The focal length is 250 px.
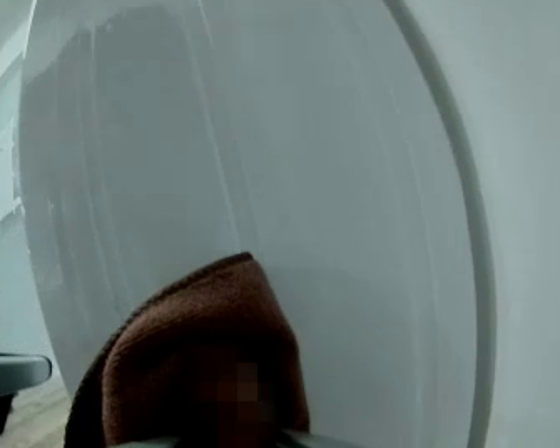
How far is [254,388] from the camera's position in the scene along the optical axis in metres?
0.08

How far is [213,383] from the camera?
0.260ft

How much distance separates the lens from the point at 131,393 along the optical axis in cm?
6.7

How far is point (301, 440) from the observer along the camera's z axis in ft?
0.23

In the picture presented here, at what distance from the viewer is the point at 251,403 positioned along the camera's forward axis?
79mm

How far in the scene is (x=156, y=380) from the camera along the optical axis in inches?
2.83
